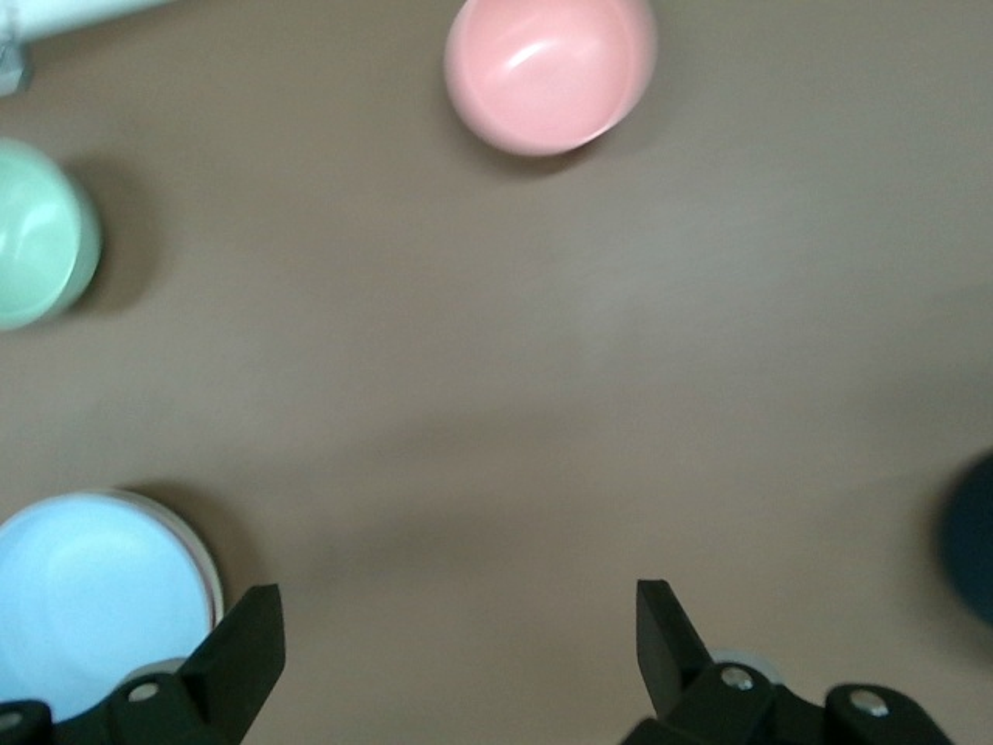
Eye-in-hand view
Tell me whether the jaws would still fall short of the pink plate at (x=543, y=73) once pushed 40 cm along their axis.
no
Please tell me if, in the camera image, the end effector must shift up or down to be aimed at the pink plate at (x=543, y=73).
up
If you want to line up with the pink plate at (x=543, y=73), is it a left or a right move?
right
